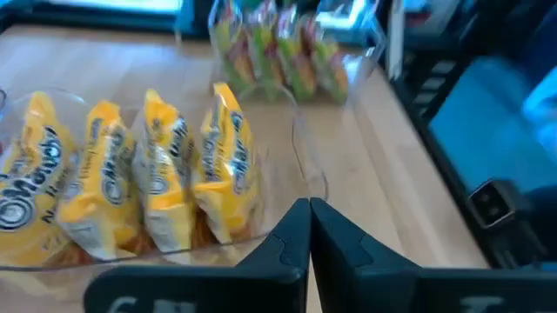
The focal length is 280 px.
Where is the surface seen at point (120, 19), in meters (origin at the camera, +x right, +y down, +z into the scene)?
(-0.326, -0.284, 0.565)

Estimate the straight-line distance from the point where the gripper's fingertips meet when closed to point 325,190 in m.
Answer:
0.245

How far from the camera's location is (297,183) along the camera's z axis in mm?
352

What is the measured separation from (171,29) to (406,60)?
52.0cm

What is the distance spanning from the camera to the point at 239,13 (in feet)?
1.367

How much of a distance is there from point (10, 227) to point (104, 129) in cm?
8.8

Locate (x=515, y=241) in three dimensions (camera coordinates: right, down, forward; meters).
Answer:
(0.253, 0.088, 0.300)

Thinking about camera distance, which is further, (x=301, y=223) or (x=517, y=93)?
(x=517, y=93)

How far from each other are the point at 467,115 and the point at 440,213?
2.066 metres

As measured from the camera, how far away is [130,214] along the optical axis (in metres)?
0.213

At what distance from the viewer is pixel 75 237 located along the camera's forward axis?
19.1 centimetres

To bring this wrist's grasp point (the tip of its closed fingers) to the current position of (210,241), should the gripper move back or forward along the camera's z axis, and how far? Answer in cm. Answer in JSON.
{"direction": "forward", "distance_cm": 12.0}

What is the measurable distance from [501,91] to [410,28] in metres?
2.232

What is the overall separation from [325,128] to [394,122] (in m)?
0.123

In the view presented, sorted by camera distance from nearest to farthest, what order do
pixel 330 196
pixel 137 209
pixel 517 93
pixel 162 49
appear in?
pixel 137 209 < pixel 330 196 < pixel 162 49 < pixel 517 93

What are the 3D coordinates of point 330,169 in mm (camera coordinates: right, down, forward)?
(65, 13, 374)

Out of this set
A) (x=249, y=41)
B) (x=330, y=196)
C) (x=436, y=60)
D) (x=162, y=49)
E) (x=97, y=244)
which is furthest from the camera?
(x=436, y=60)

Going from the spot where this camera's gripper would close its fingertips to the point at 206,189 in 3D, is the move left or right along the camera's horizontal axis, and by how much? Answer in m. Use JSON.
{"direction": "left", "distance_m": 0.063}

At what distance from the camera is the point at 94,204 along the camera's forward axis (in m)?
0.184

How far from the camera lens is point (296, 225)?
0.079 metres

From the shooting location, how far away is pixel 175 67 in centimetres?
49.6

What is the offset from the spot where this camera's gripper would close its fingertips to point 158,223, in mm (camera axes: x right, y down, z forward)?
(-92, 23, 77)

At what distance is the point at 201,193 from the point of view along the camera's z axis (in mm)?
199

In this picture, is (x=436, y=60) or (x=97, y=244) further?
(x=436, y=60)

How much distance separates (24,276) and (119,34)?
510 mm

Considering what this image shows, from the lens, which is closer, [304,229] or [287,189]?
[304,229]

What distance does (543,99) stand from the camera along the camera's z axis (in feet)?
6.542
